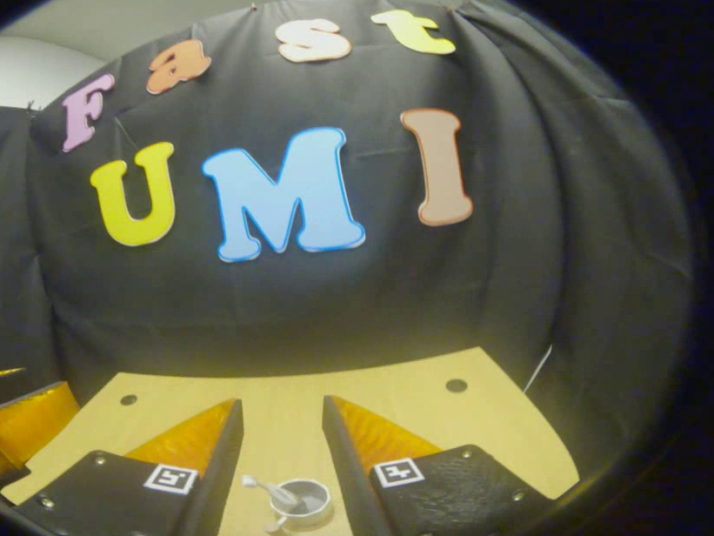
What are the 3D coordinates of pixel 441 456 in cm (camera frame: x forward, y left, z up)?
(7.6, -3.6, -6.9)

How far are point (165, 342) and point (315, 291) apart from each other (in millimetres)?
467

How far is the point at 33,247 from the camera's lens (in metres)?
0.516

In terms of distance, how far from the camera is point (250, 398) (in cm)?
58.5

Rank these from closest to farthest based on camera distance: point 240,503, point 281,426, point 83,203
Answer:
point 240,503 < point 281,426 < point 83,203

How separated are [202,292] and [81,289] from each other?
0.488m

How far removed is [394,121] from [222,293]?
62.7cm

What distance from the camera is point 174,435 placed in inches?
3.05

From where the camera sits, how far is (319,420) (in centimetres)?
51.7

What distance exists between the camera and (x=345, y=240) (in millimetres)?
621

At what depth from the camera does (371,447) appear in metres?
0.090

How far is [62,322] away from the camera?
0.604 m

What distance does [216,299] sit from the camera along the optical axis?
63.0 centimetres

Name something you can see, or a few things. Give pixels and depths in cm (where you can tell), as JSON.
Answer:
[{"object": "wooden desktop", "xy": [287, 430], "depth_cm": 48.1}, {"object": "toothbrush", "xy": [283, 498]}]

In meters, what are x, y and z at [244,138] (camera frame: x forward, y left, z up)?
(0.569, 0.230, 0.349)

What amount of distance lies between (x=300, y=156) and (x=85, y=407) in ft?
3.055

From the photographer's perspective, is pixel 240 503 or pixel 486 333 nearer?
pixel 240 503

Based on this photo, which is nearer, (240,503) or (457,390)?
(240,503)
